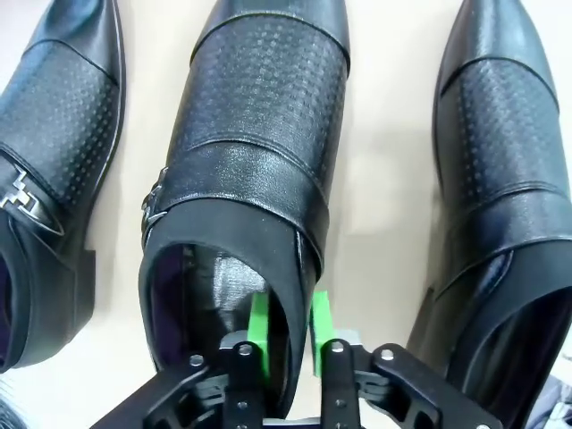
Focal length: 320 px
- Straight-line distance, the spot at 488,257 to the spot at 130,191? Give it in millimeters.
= 204
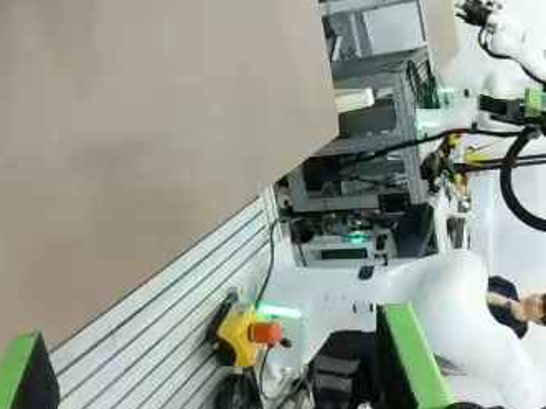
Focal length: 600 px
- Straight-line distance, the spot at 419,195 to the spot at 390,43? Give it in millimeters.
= 1874
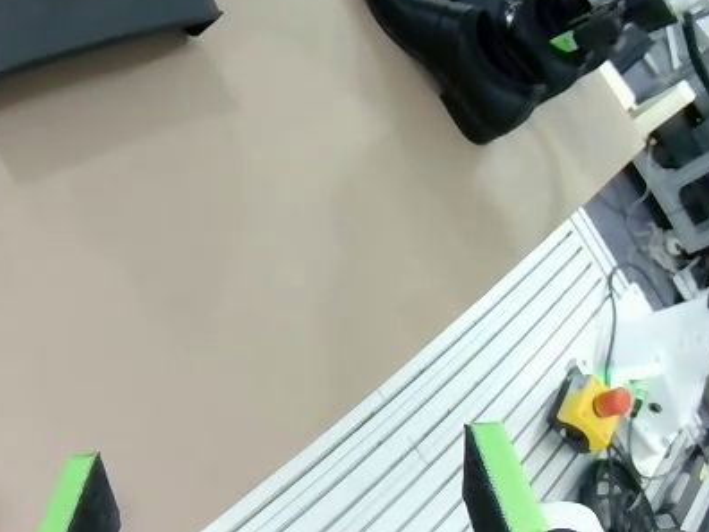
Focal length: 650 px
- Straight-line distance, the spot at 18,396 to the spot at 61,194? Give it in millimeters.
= 160
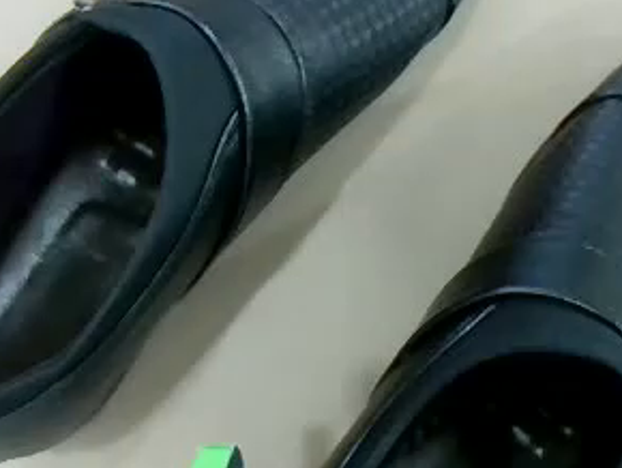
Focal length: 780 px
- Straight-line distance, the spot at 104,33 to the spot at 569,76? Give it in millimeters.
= 174
